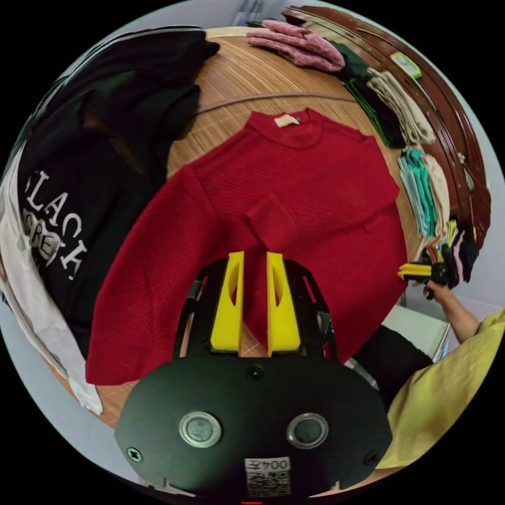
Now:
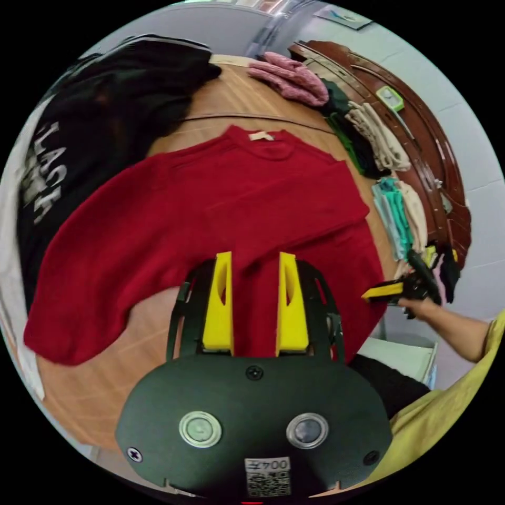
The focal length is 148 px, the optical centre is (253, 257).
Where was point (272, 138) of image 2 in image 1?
[298, 121]
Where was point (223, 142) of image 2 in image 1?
[248, 135]
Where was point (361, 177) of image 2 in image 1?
[387, 149]
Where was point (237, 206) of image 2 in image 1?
[278, 211]
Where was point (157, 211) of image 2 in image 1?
[201, 231]
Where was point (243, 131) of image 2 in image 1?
[266, 117]
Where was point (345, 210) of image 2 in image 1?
[376, 194]
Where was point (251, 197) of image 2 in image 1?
[290, 198]
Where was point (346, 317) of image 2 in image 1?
[374, 297]
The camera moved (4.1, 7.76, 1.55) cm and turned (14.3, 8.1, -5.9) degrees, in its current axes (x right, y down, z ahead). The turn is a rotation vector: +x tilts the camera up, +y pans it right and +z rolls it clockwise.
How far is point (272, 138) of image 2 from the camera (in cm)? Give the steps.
In image 1: (298, 121)
Lens distortion: too large to triangulate
Depth by eye ≈ 31.0 cm
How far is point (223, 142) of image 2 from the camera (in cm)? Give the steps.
In image 1: (248, 135)
Lens distortion: too large to triangulate
Depth by eye ≈ 25.8 cm
